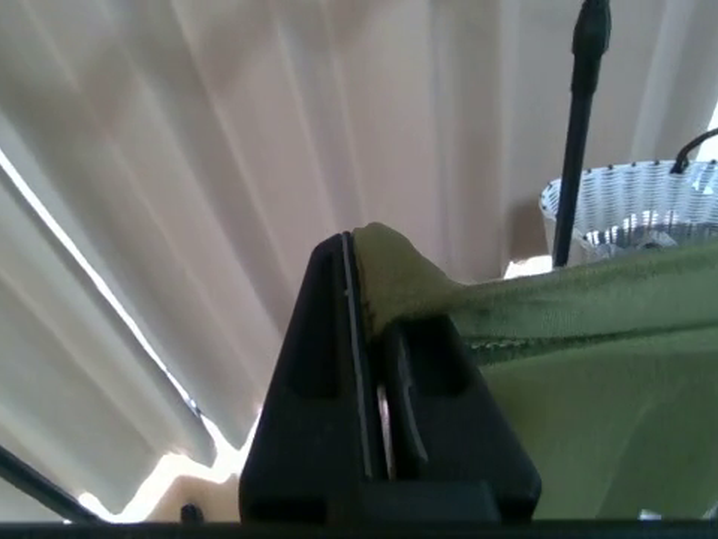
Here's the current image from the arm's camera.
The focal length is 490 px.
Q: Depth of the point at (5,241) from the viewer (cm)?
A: 62.6
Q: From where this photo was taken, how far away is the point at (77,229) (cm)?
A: 64.3
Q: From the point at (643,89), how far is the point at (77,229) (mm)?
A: 1119
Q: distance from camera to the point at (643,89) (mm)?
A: 1073
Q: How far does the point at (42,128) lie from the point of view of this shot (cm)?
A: 56.7
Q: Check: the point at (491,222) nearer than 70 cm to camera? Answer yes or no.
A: No.
